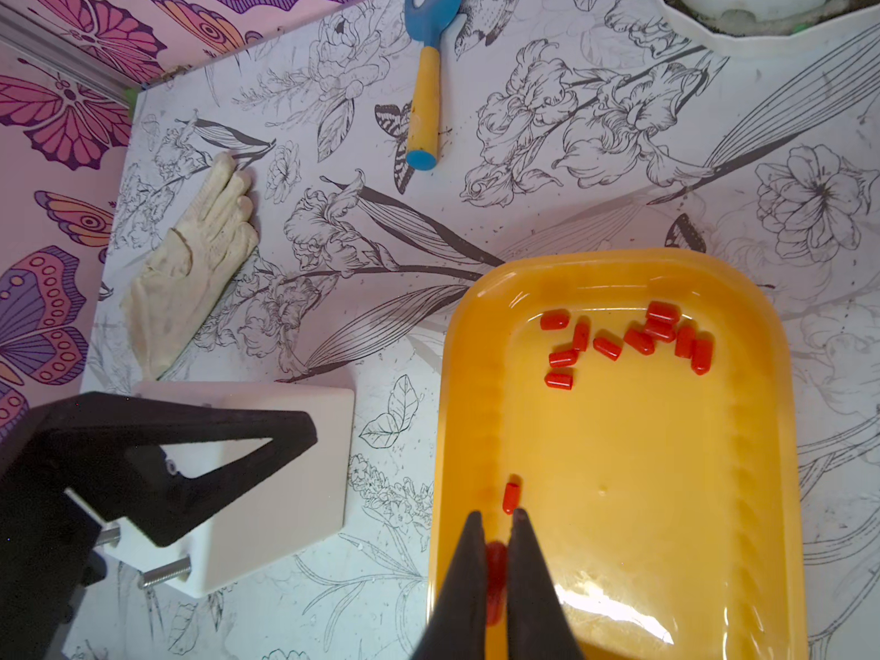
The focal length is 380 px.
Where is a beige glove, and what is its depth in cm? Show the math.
Pixel: (177, 288)
Endpoints: (134, 352), (250, 179)
Apparent size = sqrt((250 - 134)**2 + (352 - 179)**2) = 208 px
Real size ~ 24.7 cm
Distance from the camera = focal length * real size / apparent size = 380 * 24.7 / 208 = 45.1 cm
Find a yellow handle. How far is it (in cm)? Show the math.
Pixel: (421, 155)
Endpoints: (421, 169), (427, 46)
Apparent size = sqrt((427 - 421)**2 + (169 - 46)**2) = 123 px
Real size ~ 10.4 cm
Distance from the camera = focal length * real size / apparent size = 380 * 10.4 / 123 = 32.1 cm
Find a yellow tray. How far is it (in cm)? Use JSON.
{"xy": [655, 459], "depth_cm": 22.5}
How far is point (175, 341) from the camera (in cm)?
43.5
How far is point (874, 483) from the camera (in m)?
0.187
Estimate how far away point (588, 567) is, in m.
0.232
